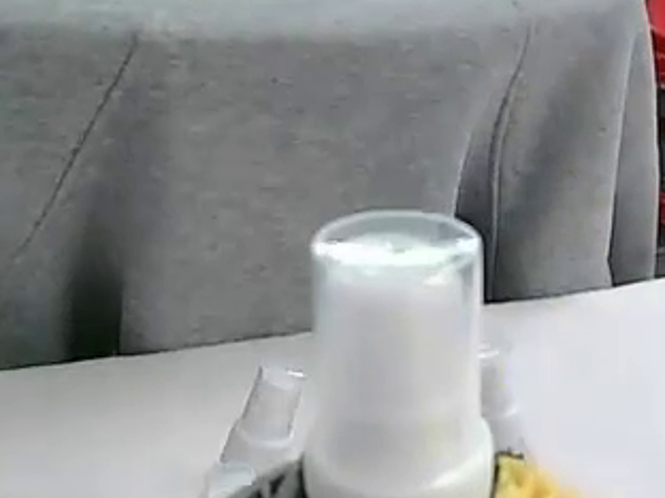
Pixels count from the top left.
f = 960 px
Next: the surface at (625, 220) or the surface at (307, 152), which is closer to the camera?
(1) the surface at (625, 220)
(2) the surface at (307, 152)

2

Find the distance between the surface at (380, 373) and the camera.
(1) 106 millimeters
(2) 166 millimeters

1

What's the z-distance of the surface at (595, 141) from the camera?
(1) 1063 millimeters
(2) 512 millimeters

2

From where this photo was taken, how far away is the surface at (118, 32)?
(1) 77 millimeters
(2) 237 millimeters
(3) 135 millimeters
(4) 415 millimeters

4

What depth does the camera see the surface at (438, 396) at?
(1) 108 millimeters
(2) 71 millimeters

1

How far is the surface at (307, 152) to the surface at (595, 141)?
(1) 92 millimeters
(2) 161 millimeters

2

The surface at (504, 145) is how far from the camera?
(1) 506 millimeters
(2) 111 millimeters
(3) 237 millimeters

1

